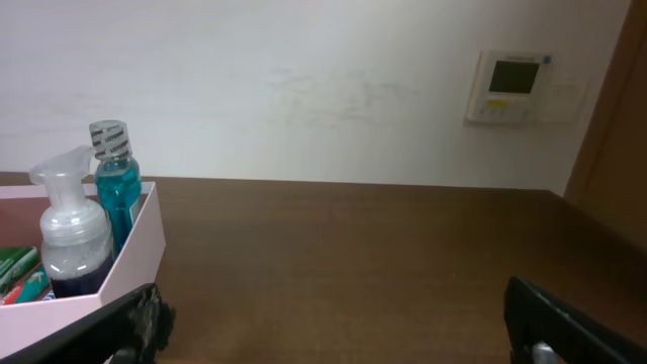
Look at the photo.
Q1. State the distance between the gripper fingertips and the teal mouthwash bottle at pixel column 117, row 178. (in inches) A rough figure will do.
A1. 12 inches

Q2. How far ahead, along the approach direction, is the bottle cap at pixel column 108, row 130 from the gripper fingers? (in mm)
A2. 223 millimeters

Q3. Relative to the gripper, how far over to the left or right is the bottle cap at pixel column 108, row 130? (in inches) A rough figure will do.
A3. 8 inches to the left

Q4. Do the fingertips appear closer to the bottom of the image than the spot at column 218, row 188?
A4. yes

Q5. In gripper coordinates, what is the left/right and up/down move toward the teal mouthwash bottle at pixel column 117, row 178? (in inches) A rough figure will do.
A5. 8 inches to the left, 2 inches down

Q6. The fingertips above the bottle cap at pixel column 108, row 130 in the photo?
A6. no

